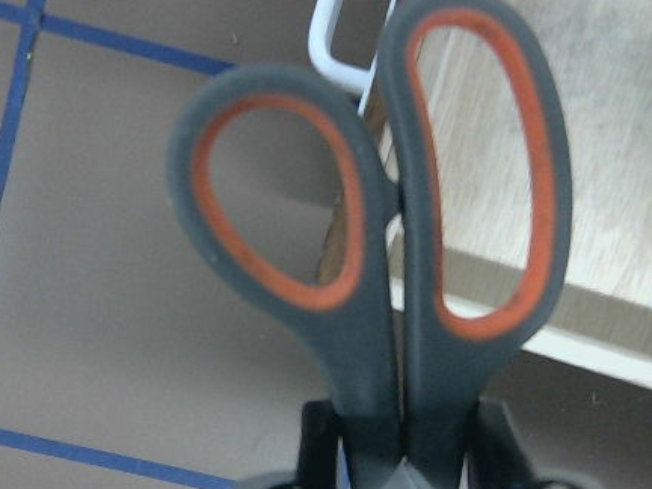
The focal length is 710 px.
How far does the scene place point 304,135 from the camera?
0.411 meters

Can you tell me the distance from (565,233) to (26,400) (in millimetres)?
375

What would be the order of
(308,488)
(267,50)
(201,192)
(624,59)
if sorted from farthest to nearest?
(267,50) > (624,59) > (201,192) > (308,488)

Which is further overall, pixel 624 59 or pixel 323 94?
pixel 624 59

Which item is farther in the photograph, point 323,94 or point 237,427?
point 237,427

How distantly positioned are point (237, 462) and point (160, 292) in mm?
111

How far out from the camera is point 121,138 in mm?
414

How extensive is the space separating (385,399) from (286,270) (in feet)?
0.917

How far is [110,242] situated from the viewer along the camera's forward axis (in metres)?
0.417

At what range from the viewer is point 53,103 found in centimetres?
41.4

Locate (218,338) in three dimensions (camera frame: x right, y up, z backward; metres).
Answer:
(-0.063, -0.056, -0.417)

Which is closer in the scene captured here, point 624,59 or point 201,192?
point 201,192

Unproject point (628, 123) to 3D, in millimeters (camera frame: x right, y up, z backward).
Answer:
(135, 54, -312)

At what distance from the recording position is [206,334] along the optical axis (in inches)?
16.44

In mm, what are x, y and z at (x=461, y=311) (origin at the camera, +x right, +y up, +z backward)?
(56, -28, -291)

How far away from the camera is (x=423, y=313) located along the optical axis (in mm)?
135

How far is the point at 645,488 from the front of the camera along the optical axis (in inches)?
16.30

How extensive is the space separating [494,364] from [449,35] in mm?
214

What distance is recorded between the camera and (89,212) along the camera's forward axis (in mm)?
416

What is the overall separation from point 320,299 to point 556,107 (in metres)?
0.058

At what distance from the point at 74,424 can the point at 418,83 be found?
0.361m

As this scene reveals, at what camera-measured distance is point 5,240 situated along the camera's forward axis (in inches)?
16.47

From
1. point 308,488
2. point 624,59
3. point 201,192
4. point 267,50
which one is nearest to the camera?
point 308,488
